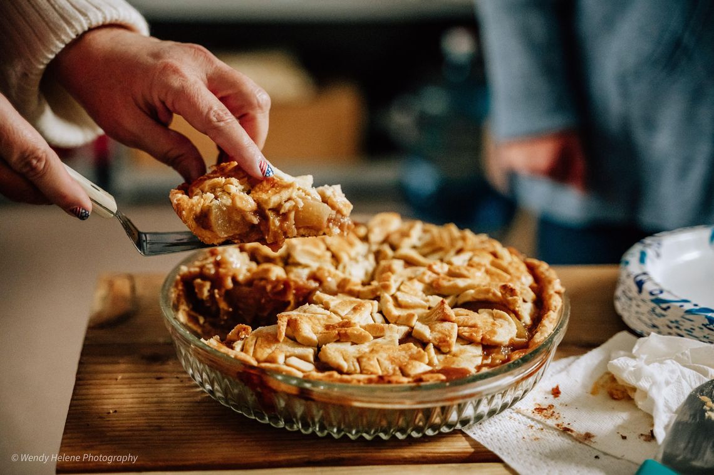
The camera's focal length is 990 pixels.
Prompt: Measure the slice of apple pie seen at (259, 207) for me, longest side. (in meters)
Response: 0.110 m

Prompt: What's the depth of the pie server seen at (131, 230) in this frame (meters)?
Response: 0.633 m

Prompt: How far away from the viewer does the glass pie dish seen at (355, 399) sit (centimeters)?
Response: 53.3 cm

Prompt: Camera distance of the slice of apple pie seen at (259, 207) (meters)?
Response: 0.608 m

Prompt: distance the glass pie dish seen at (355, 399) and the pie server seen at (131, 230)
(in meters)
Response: 0.198 m

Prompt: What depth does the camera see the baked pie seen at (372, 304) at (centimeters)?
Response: 61.8 cm

